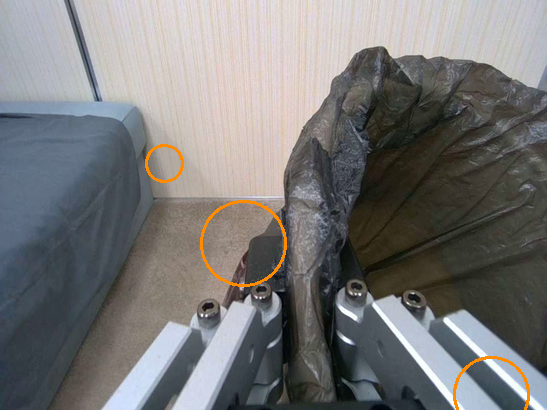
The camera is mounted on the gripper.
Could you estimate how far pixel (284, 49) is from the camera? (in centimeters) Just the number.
78.5
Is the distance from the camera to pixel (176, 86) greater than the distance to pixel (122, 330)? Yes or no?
Yes
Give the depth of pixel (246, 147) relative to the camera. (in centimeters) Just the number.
92.8
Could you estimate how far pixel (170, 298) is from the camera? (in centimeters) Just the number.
75.9
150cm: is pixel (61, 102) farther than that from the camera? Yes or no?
No
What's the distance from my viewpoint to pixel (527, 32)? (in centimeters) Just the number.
74.7
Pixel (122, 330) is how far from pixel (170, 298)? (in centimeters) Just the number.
12.6
